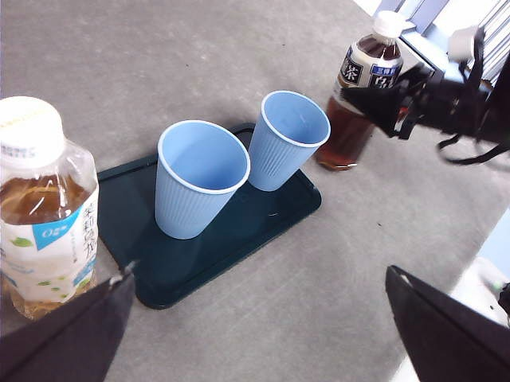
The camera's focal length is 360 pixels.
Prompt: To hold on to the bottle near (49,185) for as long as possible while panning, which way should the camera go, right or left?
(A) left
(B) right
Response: A

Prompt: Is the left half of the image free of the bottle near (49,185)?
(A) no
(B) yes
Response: A

